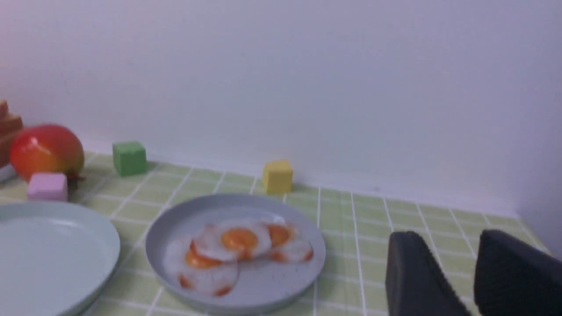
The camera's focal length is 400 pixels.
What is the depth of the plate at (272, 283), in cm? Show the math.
Real size: about 18.2 cm
Edge pixels: (146, 254), (325, 254)
Apparent size = 325 - 146 = 179 px
Distance = focal length * real size / apparent size = 400 * 18.2 / 179 = 40.7 cm
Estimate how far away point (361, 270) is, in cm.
43.3
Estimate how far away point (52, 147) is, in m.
0.46
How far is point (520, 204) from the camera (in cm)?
59.4
